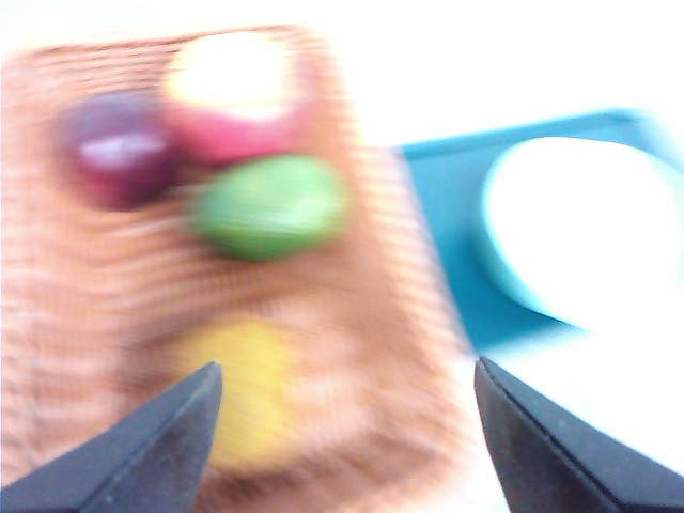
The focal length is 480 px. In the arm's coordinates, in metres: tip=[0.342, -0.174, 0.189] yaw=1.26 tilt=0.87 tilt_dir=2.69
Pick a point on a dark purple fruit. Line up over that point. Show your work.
Dark purple fruit: at (118, 143)
Spot straight below the gripper: (307, 453)
Offset right in the image ≈ -0.105 m
Offset up in the image ≈ 0.134 m
Image right, in the arm's axes = (cos(yaw), sin(yaw)) = (cos(1.26), sin(1.26)) = (0.306, 0.952)
Image up, in the arm's axes = (-sin(yaw), cos(yaw)) = (-0.952, 0.306)
Move = offset right × image right + offset up × image up = -0.105 × (0.306, 0.952) + 0.134 × (-0.952, 0.306) = (-0.160, -0.059) m
New position = tip + move = (0.342, -0.174) + (-0.160, -0.059) = (0.182, -0.233) m
Distance to move = √((-0.160)² + (-0.059)²) = 0.171 m
Lined up before moving (within 0.02 m)? 0.171 ≥ 0.02, so no
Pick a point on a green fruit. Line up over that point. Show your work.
Green fruit: at (274, 207)
Spot straight below the gripper: (307, 453)
Offset right in the image ≈ -0.026 m
Offset up in the image ≈ 0.110 m
Image right, in the arm's axes = (cos(yaw), sin(yaw)) = (cos(1.26), sin(1.26)) = (0.306, 0.952)
Image up, in the arm's axes = (-sin(yaw), cos(yaw)) = (-0.952, 0.306)
Move = offset right × image right + offset up × image up = -0.026 × (0.306, 0.952) + 0.110 × (-0.952, 0.306) = (-0.113, 0.009) m
New position = tip + move = (0.342, -0.174) + (-0.113, 0.009) = (0.229, -0.165) m
Distance to move = √((-0.113)² + 0.009²) = 0.113 m
Lined up before moving (within 0.02 m)? 0.113 ≥ 0.02, so no
